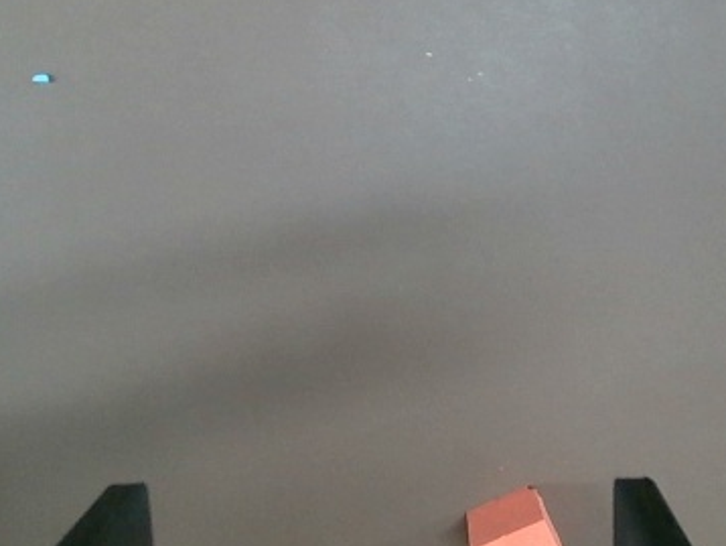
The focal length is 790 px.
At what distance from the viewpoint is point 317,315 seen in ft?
2.019

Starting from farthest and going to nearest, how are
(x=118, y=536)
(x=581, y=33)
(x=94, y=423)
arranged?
(x=94, y=423) → (x=581, y=33) → (x=118, y=536)

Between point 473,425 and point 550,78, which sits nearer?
point 550,78

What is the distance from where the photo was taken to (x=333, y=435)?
632 millimetres

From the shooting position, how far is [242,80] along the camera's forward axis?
58.5 centimetres

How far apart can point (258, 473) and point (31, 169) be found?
0.291 m

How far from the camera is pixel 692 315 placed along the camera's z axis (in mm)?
597

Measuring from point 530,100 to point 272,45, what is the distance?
19.7 centimetres

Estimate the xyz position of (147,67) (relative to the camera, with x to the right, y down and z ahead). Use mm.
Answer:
(-160, -153, 588)

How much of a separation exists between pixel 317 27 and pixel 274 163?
0.348 feet

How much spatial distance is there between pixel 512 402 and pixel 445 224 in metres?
0.151

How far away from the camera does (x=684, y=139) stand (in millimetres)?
572

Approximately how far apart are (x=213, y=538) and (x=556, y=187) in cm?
38.7

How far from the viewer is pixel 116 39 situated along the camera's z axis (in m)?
0.586

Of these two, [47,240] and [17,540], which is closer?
[47,240]

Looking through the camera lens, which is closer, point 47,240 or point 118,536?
point 118,536

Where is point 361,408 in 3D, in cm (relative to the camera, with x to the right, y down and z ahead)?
(0.1, 10.5, 62.7)

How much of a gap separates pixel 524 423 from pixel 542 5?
323 millimetres

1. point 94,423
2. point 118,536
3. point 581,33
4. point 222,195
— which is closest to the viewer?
point 118,536

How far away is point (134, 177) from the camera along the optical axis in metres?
0.604

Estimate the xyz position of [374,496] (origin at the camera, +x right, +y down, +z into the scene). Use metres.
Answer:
(0.010, 0.175, 0.640)

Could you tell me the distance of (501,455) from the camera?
62.7 centimetres

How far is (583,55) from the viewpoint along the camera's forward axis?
0.566 metres
